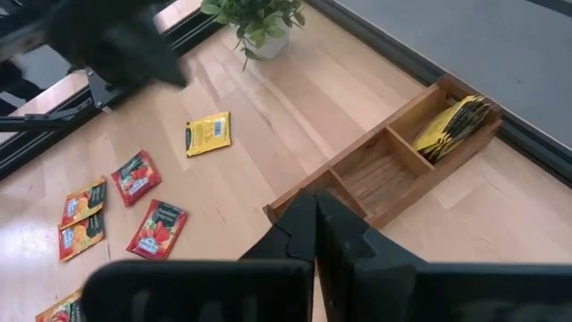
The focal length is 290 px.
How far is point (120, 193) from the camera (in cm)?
44.6
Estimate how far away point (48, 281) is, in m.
0.409
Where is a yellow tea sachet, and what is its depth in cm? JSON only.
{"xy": [207, 130], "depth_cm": 44.7}
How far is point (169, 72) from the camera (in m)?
0.205
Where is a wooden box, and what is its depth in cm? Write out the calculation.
Pixel: (378, 175)
Endpoints: (364, 135), (413, 203)
Span in the image = √((413 - 364)² + (203 - 135)²) = 84 px
Real span ≈ 8.8 cm
Depth = focal length × real span / span in the image = 290 × 8.8 / 84 = 30.4 cm
